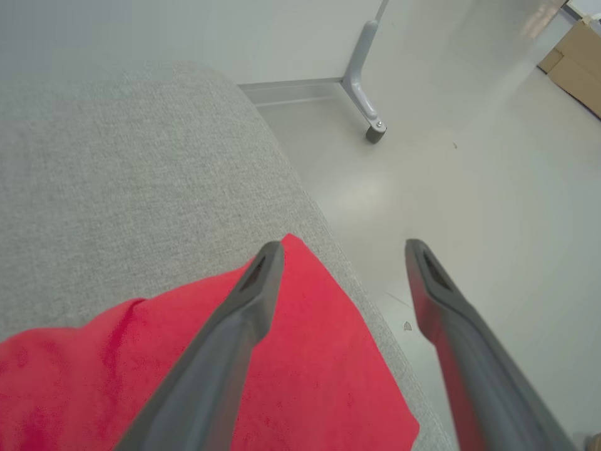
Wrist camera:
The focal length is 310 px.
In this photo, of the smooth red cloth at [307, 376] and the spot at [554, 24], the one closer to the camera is the smooth red cloth at [307, 376].
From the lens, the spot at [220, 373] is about seven centimetres away.
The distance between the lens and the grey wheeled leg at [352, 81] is eighty-three centimetres.
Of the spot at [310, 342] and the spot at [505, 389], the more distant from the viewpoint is the spot at [310, 342].
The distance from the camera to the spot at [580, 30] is one hundred forty centimetres.
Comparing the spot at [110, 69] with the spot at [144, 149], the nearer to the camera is the spot at [144, 149].
